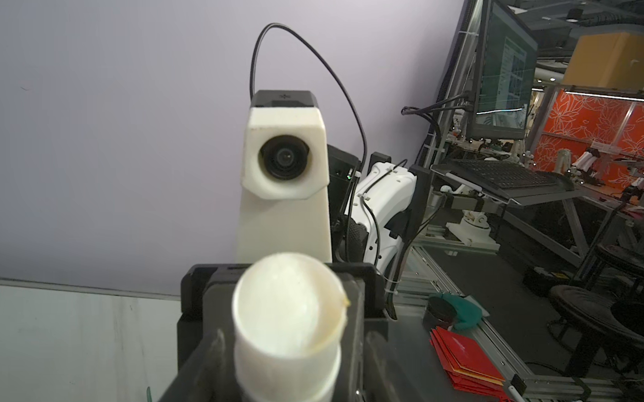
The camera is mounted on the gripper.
For this photo, is the point at <191, 294> or the point at <9, 137> closer to the camera?
=> The point at <191, 294>.
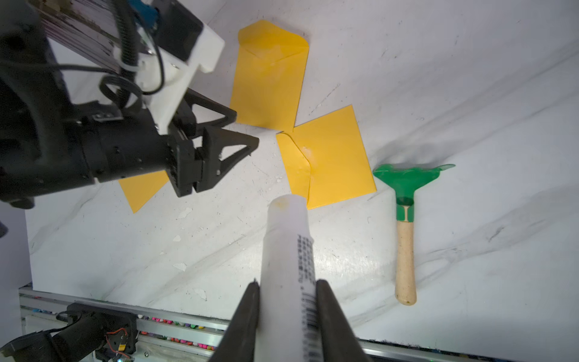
For this photo, is the point at <257, 318> or the point at <486, 92> closer to the camera?
=> The point at <257, 318>.
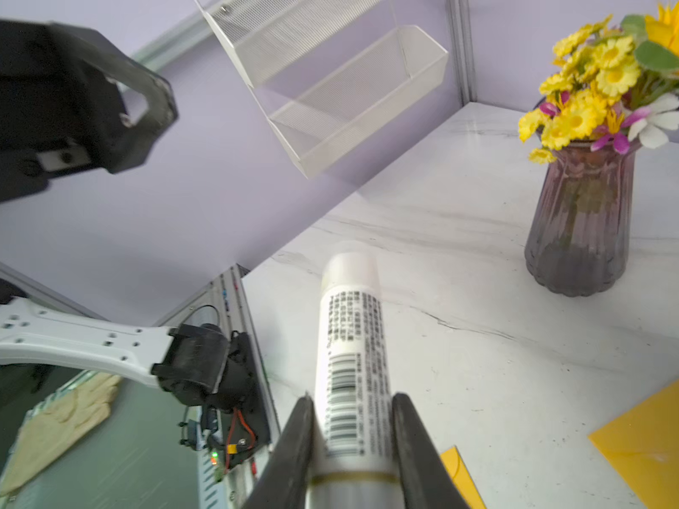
For this photo, is the point at <489, 178> or the point at <290, 386> closer to the camera?
=> The point at <290, 386>.
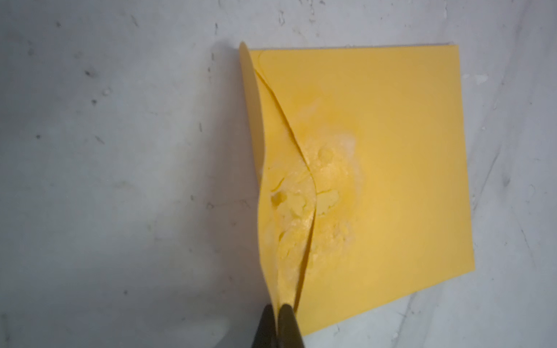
For this photo, is the point at <0, 226> or the point at <390, 217> closer to the camera?
=> The point at <0, 226>.
